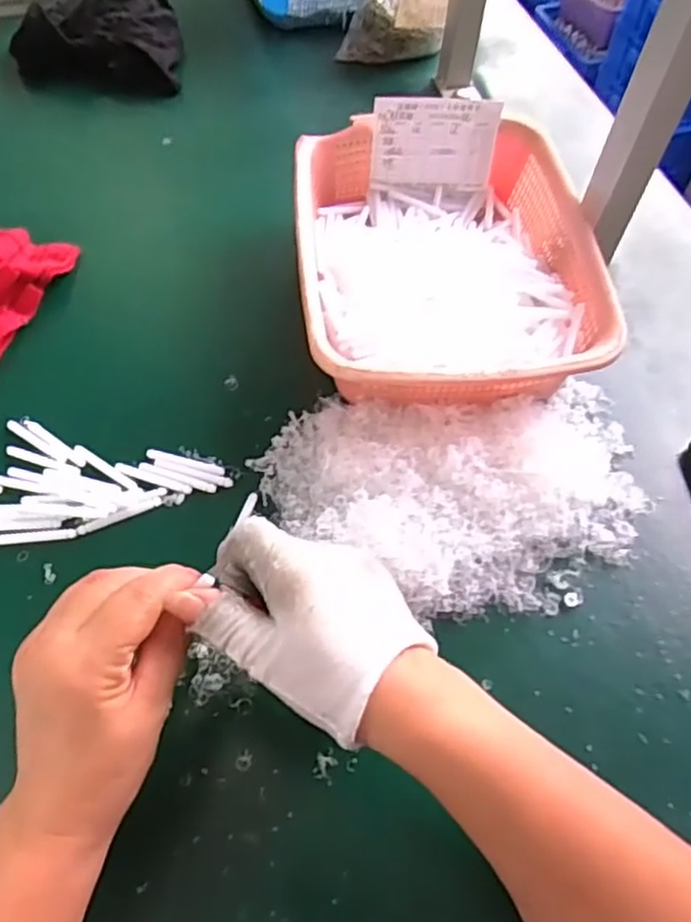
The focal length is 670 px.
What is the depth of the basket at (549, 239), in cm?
54.0
